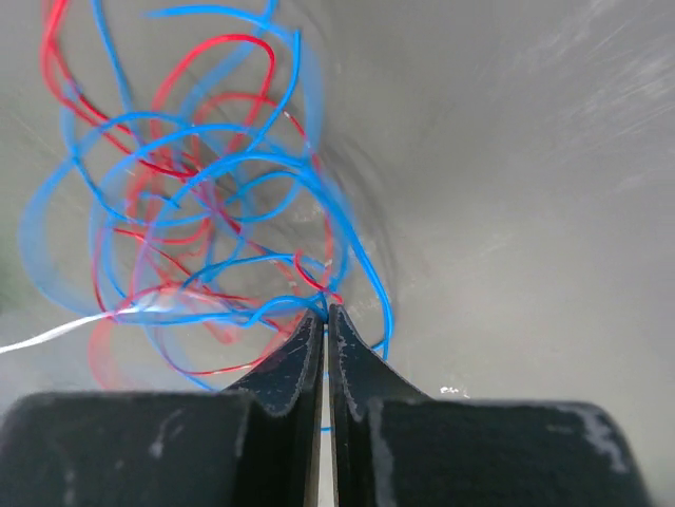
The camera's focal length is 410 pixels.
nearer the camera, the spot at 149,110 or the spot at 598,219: spot at 598,219
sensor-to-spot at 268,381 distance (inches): 3
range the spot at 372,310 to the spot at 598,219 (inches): 4
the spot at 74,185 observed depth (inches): 9
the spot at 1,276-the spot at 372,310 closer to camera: spot at 372,310
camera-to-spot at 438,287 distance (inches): 7
